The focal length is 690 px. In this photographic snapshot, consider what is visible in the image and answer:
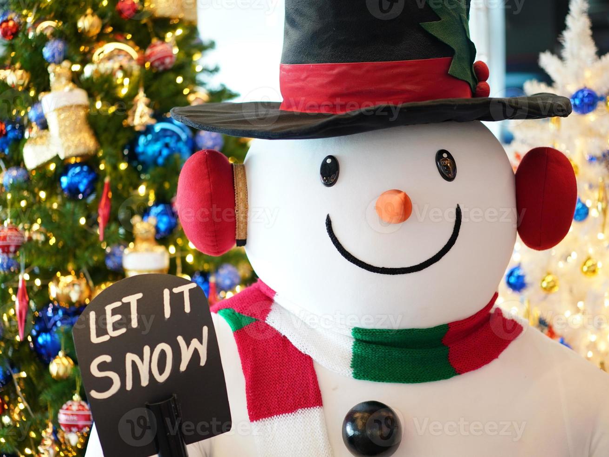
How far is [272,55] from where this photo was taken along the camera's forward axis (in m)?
3.30

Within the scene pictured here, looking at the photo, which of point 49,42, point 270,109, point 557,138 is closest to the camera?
point 270,109

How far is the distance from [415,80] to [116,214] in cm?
116

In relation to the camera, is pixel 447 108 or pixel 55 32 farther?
pixel 55 32

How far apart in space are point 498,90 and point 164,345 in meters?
3.16

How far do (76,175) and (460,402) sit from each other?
4.35 feet

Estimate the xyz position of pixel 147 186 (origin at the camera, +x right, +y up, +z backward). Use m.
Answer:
(-0.48, 0.13, -2.09)

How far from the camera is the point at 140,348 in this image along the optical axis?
0.91m

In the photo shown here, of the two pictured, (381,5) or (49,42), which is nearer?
(381,5)

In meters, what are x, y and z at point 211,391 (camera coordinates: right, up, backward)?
(-0.13, -0.23, -0.95)

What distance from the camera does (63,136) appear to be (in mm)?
2012

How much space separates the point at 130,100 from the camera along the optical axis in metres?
2.09

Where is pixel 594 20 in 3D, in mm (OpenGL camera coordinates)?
(1483, 1063, -3538)

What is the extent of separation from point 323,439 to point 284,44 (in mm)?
764

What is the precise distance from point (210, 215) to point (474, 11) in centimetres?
283

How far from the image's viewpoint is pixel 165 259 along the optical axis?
2056 mm

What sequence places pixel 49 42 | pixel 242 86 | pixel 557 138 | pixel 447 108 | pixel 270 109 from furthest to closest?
pixel 242 86 > pixel 557 138 > pixel 49 42 > pixel 270 109 > pixel 447 108

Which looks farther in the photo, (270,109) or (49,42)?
(49,42)

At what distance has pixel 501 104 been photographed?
1.18 meters

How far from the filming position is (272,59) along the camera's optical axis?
331cm

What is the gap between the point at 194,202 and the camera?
1.29 metres

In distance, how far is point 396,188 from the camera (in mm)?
1218

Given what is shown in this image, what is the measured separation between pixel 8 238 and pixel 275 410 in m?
1.18
